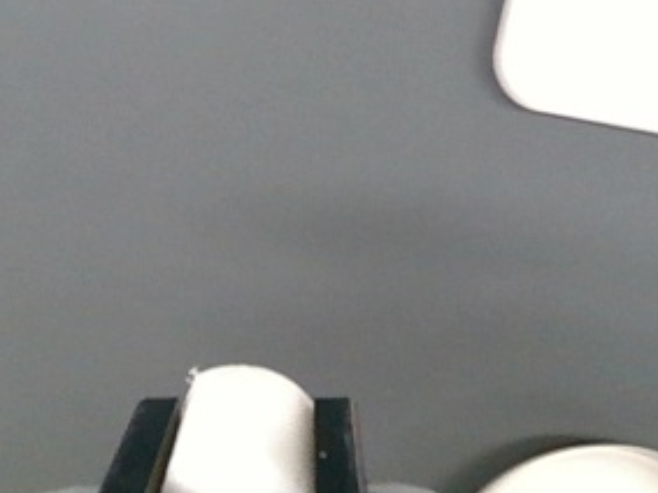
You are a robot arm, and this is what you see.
| viewer distance to the small off-white rounded bun seen at x=245, y=475 | 13.8 cm. |
| pixel x=640, y=436 rearward offset from pixel x=91, y=101 | 10.2 cm. |
| more distant: pixel x=217, y=410 or pixel x=8, y=63 | Pixel x=8, y=63. |
| pixel x=217, y=410 / the small off-white rounded bun seen at x=245, y=475 distance | 1.6 cm. |
| distance from pixel x=640, y=436 to pixel x=91, y=101 | 42.7 cm. |
| depth to pixel x=96, y=382 | 58.8 cm. |
